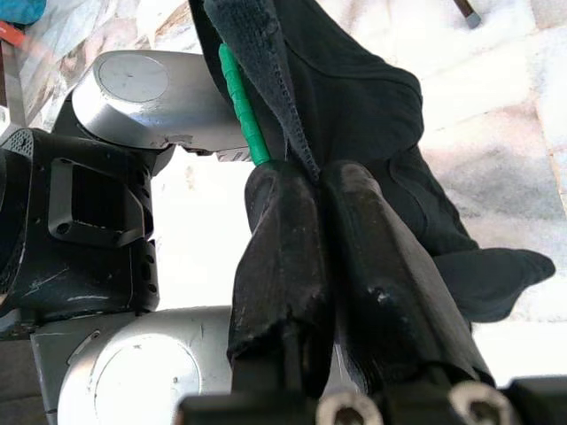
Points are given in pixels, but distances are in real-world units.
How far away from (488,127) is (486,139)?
0.085 ft

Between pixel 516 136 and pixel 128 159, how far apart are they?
780 mm

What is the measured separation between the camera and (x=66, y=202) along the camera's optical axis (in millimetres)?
180

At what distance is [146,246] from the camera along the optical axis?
0.733 ft

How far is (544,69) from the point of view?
2.467 feet

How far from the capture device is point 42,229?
0.566 feet

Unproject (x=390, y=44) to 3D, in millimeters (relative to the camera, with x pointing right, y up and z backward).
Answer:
(284, 436, -950)

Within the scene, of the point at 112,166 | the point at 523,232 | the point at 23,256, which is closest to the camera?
the point at 23,256

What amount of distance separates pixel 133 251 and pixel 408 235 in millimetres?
183

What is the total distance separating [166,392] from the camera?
0.16 meters

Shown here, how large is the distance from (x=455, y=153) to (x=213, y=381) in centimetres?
78.8

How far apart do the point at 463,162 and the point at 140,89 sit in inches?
28.76

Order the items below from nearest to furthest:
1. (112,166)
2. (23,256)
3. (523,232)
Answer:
1. (23,256)
2. (112,166)
3. (523,232)

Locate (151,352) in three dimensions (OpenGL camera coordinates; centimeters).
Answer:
(-6.3, -6.9, -16.8)

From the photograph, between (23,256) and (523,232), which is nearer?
(23,256)

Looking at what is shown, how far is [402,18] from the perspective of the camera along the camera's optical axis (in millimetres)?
945

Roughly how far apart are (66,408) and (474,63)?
953mm

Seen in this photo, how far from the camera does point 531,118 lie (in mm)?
734

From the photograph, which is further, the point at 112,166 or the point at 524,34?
the point at 524,34

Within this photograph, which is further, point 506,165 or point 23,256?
point 506,165

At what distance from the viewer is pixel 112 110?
24.3cm

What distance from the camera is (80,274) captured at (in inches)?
7.17

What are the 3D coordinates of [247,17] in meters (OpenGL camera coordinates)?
(-0.008, 0.039, -0.072)
